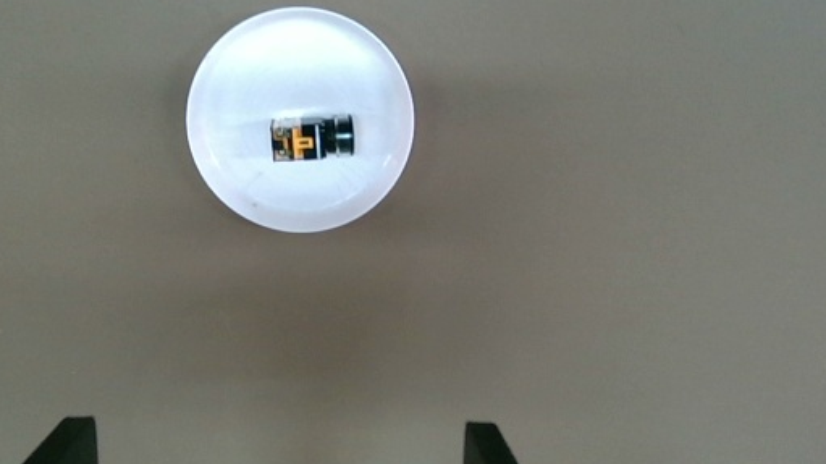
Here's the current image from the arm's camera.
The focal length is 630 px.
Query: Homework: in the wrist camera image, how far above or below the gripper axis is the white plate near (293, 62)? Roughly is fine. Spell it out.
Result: One hundred thirty-eight millimetres up
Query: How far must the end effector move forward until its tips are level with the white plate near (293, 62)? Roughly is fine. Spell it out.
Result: Three hundred sixty-three millimetres
